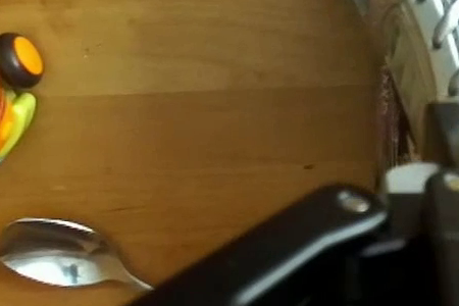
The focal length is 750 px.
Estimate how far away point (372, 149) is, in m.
0.409
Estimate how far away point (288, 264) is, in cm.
10.4
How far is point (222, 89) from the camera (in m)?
0.396
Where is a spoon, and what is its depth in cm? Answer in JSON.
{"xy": [55, 251], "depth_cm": 39.9}
